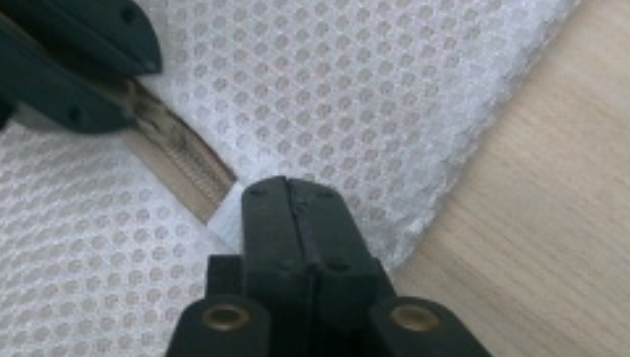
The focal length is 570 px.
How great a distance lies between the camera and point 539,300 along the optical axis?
11.1 cm

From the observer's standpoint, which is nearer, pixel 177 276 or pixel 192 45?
pixel 177 276

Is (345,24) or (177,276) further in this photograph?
(345,24)

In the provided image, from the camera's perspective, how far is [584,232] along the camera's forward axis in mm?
114

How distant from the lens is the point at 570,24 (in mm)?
122

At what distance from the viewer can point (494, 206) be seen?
11.5 cm

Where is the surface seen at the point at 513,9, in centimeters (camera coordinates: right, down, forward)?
(3.9, -3.4, 12.0)

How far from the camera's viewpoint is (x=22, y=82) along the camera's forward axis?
0.282 ft

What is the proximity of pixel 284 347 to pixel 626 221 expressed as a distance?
2.97 inches

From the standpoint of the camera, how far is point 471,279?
4.43 inches

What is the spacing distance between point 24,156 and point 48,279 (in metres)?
0.03

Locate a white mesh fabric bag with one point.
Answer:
(313, 24)

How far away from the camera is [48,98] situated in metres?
0.09

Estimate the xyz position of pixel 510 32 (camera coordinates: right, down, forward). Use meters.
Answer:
(0.038, -0.029, 0.120)

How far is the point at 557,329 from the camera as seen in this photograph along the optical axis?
4.33 inches

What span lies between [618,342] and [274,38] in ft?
0.29
